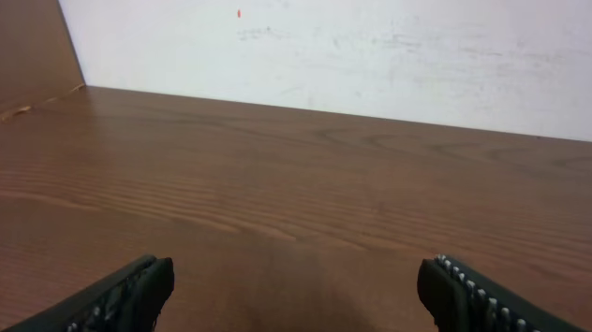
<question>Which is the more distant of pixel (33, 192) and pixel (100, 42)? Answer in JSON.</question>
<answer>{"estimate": "pixel (100, 42)"}</answer>
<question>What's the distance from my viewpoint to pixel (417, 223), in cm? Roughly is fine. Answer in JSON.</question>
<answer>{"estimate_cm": 35}</answer>
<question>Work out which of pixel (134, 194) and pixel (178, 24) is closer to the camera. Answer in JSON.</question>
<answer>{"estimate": "pixel (134, 194)"}</answer>
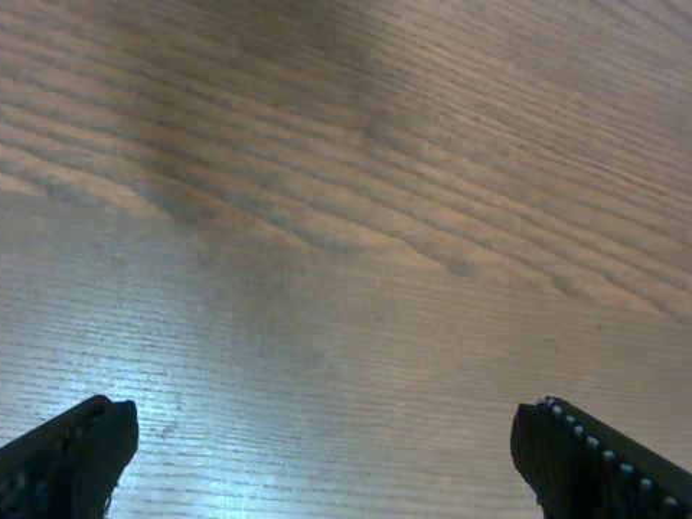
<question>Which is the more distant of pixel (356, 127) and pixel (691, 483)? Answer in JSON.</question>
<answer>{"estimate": "pixel (356, 127)"}</answer>
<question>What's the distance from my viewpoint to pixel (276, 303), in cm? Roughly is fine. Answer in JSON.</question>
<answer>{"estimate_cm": 26}</answer>
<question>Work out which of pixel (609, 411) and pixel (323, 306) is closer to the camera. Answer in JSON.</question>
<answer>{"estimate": "pixel (323, 306)"}</answer>
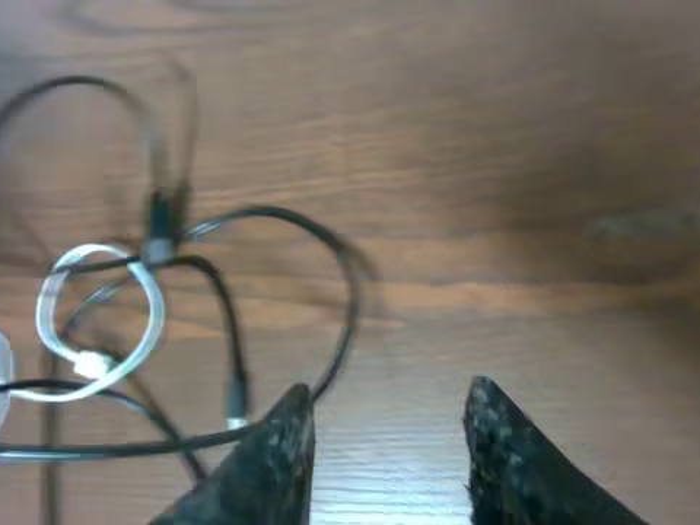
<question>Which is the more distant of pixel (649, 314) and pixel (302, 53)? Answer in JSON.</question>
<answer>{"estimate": "pixel (302, 53)"}</answer>
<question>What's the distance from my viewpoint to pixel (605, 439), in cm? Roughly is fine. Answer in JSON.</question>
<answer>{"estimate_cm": 22}</answer>
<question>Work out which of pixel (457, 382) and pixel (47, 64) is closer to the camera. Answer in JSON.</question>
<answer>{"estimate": "pixel (457, 382)"}</answer>
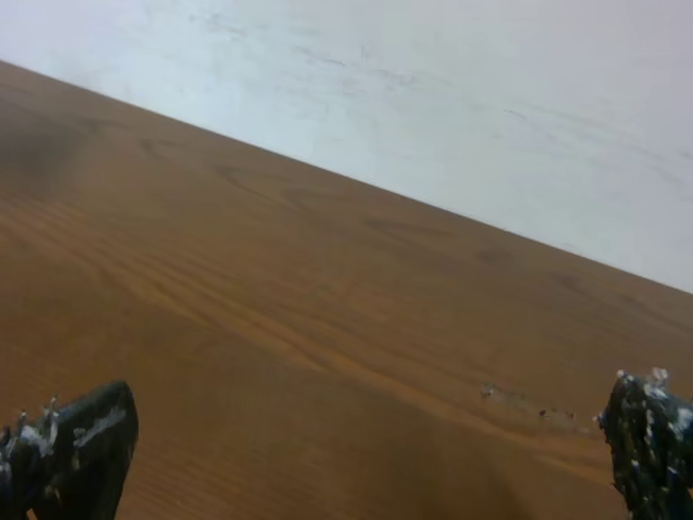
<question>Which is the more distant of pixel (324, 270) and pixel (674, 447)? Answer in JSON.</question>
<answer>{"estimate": "pixel (324, 270)"}</answer>
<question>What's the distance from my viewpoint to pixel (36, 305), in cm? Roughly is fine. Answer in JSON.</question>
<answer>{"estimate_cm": 33}</answer>
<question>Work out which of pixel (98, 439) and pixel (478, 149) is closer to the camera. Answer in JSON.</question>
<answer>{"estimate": "pixel (98, 439)"}</answer>
